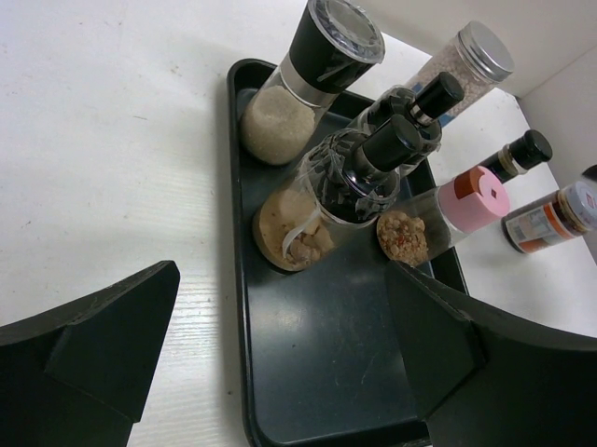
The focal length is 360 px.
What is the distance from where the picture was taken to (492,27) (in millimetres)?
603

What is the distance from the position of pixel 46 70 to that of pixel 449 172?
0.447 metres

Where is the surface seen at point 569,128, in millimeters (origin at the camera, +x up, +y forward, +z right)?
(192, 691, 534)

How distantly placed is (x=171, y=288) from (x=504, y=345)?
115 mm

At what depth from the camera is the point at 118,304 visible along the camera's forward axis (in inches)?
3.94

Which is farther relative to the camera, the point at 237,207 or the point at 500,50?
the point at 500,50

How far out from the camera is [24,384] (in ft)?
0.216

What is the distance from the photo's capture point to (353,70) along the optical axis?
239 millimetres

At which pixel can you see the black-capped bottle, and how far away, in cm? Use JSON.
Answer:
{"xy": [518, 154], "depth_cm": 40.1}

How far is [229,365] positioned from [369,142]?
169 millimetres

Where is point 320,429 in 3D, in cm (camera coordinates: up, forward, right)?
(-14.0, 25.2, 2.0)

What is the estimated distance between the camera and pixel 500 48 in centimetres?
31.4

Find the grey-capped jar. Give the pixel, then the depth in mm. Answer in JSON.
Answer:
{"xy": [550, 219], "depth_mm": 436}

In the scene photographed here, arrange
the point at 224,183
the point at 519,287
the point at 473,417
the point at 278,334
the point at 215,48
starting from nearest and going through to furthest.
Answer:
1. the point at 473,417
2. the point at 278,334
3. the point at 224,183
4. the point at 215,48
5. the point at 519,287

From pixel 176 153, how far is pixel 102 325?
0.220m

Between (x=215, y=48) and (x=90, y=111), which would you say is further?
(x=215, y=48)

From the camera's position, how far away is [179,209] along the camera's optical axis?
0.889 ft

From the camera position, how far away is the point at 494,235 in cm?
47.1

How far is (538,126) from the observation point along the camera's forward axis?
74.3 centimetres
